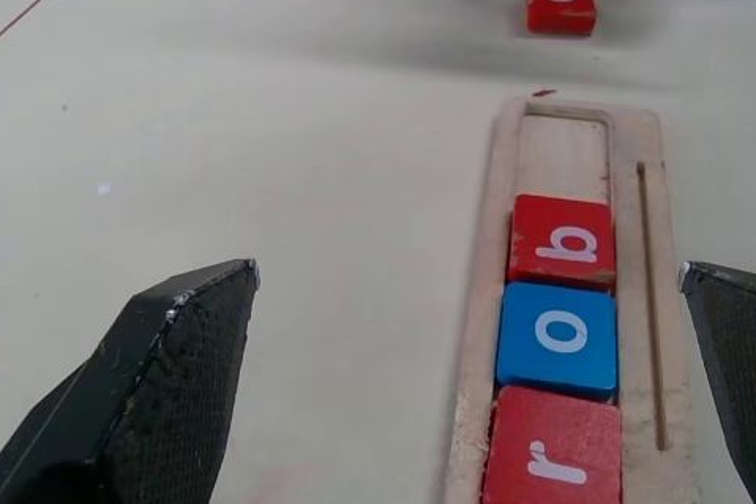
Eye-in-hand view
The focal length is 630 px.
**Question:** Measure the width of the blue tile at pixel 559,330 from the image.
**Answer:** 3.0 centimeters

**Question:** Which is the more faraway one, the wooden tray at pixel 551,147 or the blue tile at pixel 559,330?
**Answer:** the wooden tray

